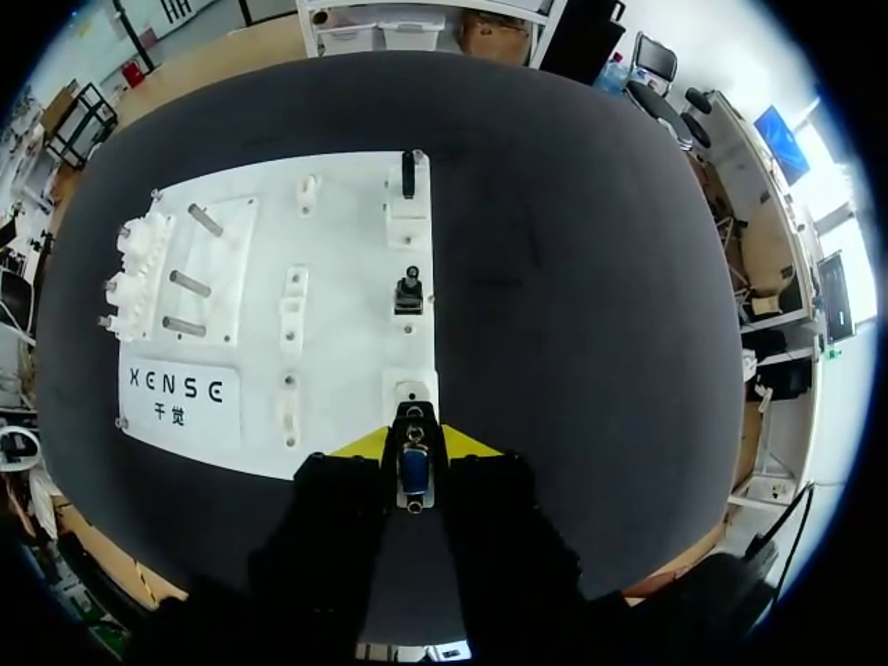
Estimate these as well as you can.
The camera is 20 cm above the table.
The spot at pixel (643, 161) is 0 cm above the table.
